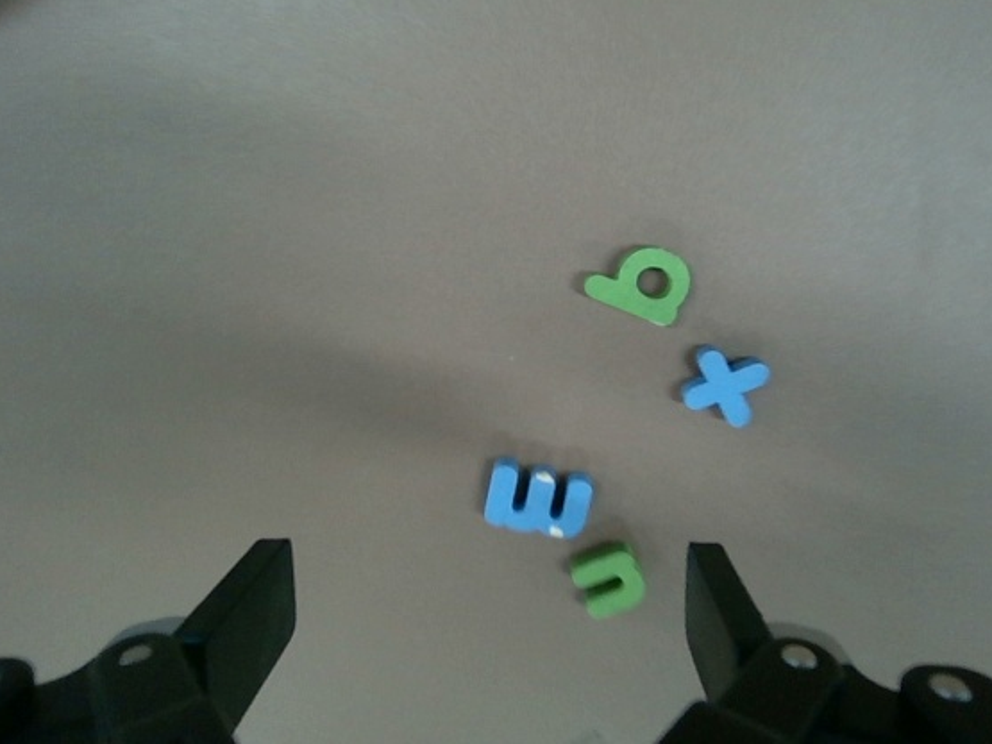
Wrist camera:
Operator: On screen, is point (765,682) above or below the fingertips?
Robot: Below.
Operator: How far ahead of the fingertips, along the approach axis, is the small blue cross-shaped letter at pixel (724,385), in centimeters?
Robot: About 7.5 centimeters.
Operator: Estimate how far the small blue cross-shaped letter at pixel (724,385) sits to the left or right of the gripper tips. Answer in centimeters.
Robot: Right by 7.6 centimeters.
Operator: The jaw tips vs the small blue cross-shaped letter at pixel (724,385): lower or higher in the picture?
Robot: Lower.
